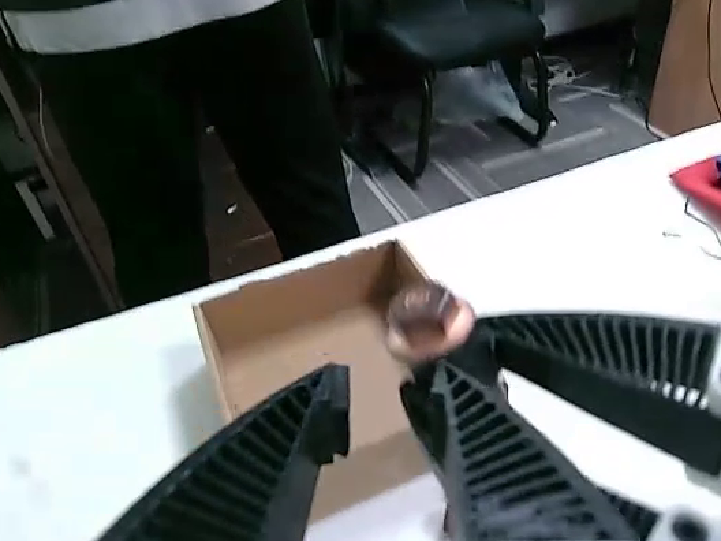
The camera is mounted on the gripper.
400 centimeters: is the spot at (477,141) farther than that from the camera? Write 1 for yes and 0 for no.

0

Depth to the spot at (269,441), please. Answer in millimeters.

approx. 104 millimeters

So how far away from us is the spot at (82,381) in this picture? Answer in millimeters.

approx. 438 millimeters

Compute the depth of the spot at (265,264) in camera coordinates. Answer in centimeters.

approx. 135.2 centimeters

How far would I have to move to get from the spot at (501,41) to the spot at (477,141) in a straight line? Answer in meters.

approx. 0.350 meters

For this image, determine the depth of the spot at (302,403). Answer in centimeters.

approx. 11.5 centimeters

